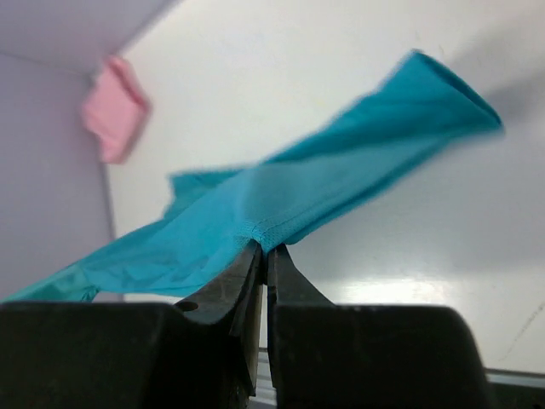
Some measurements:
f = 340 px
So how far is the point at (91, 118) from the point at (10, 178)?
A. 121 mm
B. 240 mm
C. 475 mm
B.
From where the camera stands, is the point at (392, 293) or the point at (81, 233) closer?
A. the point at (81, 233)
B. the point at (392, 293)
B.
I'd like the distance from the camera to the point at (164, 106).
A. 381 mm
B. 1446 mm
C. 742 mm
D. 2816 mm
C.
